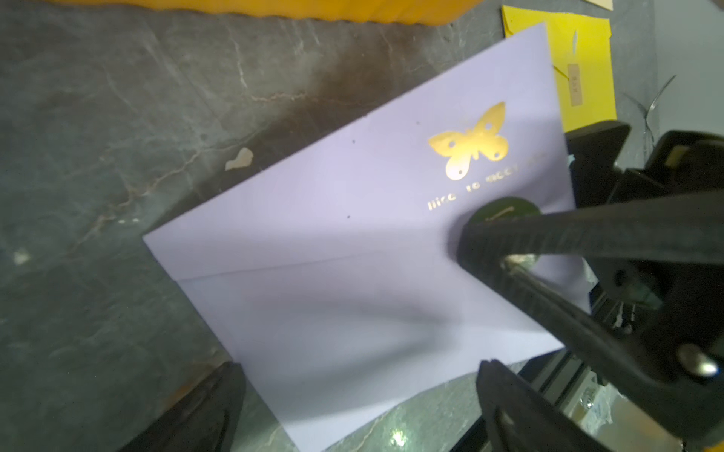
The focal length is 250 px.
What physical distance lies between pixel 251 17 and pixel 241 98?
0.030 m

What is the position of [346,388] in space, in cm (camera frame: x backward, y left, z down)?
(-11.0, 0.5, 6.5)

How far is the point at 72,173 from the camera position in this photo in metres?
0.074

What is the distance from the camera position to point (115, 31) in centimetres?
7.8

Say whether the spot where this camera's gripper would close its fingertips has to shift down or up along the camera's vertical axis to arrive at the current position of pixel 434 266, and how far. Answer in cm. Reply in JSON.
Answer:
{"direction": "up", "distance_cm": 3.6}

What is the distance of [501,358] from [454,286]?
0.042 metres

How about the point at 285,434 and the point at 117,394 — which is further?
the point at 285,434

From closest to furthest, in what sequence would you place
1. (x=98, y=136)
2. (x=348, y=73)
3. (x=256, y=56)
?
1. (x=98, y=136)
2. (x=256, y=56)
3. (x=348, y=73)

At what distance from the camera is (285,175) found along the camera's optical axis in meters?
0.086

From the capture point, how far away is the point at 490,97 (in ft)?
0.294

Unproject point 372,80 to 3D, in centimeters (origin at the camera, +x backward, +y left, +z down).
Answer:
(-12.7, -0.7, -6.9)

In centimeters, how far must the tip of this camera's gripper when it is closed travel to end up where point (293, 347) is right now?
2.8

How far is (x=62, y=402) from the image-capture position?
0.074 m

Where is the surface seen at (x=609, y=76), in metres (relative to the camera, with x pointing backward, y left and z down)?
(-0.294, -0.291, -0.165)

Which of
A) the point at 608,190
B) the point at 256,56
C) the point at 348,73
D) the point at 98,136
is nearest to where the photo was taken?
the point at 98,136

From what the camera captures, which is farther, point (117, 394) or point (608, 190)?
point (608, 190)

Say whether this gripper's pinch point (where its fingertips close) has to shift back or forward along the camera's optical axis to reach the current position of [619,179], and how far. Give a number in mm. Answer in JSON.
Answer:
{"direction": "forward", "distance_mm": 45}

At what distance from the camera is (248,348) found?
0.321 ft

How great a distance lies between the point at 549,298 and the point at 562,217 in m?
0.027

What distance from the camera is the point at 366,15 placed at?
4.69 inches

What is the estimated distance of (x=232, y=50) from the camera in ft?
0.311

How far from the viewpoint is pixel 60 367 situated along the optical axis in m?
0.074

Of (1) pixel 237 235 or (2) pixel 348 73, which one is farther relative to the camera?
(2) pixel 348 73

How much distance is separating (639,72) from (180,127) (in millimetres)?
553

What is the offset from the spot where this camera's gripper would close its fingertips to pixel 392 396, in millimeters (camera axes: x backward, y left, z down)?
(-21, -15, 22)

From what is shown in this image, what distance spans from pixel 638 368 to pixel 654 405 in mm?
11

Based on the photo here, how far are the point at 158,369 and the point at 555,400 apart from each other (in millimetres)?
304
